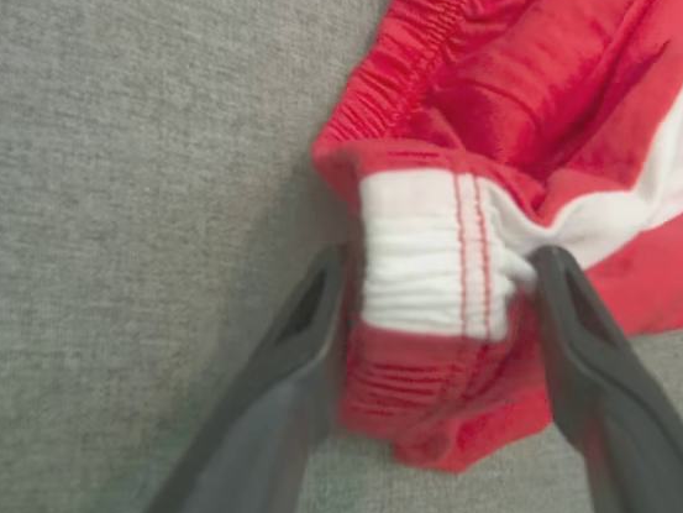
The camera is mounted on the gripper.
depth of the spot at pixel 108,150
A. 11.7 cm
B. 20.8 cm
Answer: A
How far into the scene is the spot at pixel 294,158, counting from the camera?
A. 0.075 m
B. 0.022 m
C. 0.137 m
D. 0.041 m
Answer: C
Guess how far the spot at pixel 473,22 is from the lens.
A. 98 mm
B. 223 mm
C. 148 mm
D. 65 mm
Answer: C
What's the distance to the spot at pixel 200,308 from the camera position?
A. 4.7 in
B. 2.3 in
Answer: A
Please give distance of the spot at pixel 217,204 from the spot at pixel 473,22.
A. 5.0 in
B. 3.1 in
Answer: B
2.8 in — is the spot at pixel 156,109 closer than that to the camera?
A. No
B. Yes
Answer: A
